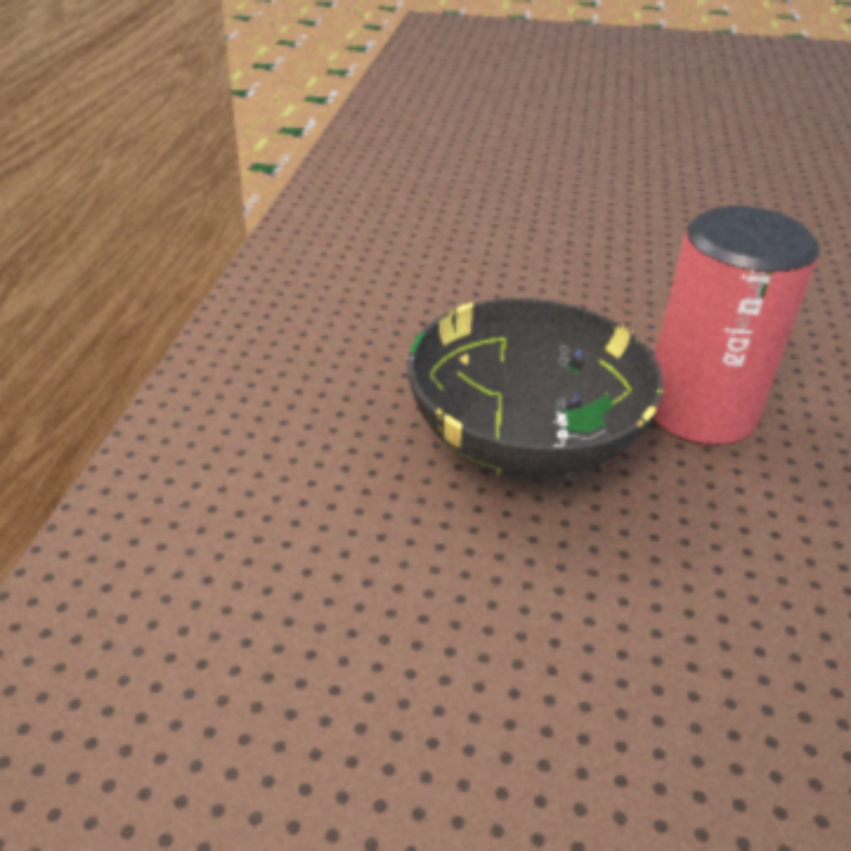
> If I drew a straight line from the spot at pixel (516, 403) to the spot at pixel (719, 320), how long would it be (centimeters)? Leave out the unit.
13
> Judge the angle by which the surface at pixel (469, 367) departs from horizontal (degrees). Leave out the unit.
50
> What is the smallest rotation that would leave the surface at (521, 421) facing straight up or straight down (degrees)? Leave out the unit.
0
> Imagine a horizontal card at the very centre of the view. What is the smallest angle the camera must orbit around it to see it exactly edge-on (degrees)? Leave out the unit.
40
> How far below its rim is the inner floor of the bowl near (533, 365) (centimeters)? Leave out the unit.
5
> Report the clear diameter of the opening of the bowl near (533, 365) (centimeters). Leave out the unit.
13
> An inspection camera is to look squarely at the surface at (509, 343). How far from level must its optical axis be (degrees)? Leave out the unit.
33
